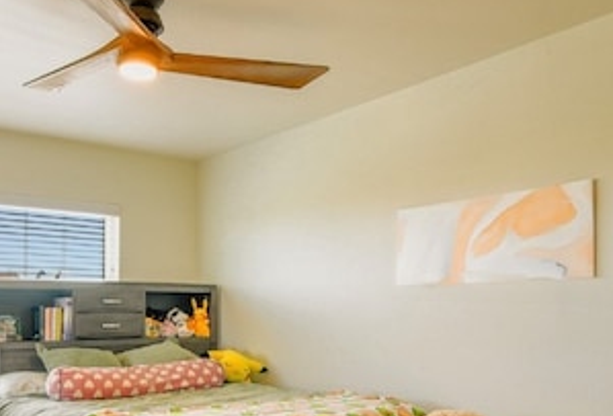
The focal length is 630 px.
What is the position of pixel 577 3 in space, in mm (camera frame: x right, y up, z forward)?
(1053, 785, 2490)

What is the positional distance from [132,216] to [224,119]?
1.21 metres

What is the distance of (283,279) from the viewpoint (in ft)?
13.6

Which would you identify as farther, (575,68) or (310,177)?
(310,177)

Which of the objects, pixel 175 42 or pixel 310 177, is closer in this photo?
pixel 175 42

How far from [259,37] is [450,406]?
1.91 m

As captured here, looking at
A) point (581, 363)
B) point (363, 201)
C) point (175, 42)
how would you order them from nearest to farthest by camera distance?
point (581, 363) < point (175, 42) < point (363, 201)

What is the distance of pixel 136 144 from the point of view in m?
4.63

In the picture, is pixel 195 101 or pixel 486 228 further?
pixel 195 101

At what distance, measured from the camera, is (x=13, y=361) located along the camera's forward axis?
3882 mm

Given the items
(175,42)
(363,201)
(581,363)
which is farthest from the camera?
(363,201)

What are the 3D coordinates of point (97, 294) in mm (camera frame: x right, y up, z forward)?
(-1345, -574, 4199)

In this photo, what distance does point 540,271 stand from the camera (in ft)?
8.72

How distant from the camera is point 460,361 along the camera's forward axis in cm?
294

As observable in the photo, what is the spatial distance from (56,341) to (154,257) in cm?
102

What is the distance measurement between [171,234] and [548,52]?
123 inches

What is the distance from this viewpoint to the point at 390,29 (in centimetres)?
276

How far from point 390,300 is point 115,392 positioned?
159 cm

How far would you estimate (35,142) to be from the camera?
14.5 ft

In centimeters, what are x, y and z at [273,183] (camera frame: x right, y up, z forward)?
(-21, 15, 435)

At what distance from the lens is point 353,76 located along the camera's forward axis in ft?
10.8

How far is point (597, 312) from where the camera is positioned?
2.44 m

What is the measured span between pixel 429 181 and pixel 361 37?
0.82 m
